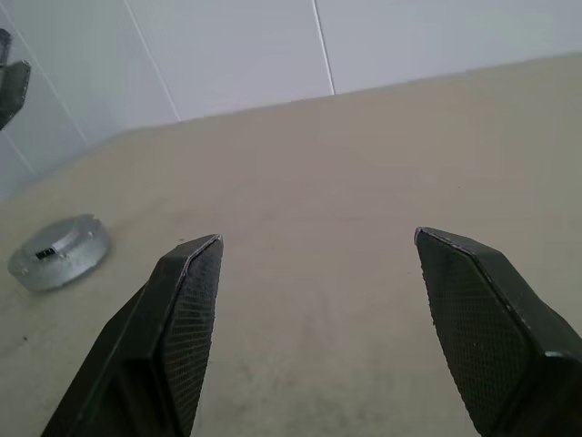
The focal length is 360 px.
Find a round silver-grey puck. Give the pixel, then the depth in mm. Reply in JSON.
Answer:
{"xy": [60, 253], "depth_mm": 344}

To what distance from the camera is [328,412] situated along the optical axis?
178 millimetres

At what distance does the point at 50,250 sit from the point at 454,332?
0.37 m

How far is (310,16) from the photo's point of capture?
595mm

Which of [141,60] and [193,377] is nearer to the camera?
[193,377]

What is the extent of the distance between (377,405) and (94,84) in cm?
97.8

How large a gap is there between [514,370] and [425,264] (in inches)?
1.57

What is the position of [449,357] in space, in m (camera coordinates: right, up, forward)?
(0.038, -0.033, 0.084)

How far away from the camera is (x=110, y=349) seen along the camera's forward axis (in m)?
0.06

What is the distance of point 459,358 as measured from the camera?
7.9 cm

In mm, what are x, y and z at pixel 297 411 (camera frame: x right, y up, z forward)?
(5, -100, 185)

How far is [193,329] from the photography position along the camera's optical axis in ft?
0.25

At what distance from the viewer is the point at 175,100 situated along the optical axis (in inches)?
32.47

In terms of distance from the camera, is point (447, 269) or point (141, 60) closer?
point (447, 269)

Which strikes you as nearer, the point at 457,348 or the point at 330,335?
the point at 457,348

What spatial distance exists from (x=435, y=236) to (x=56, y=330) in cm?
32.9

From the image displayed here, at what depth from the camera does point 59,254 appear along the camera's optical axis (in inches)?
13.53

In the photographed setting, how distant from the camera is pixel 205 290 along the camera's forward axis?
0.09 m
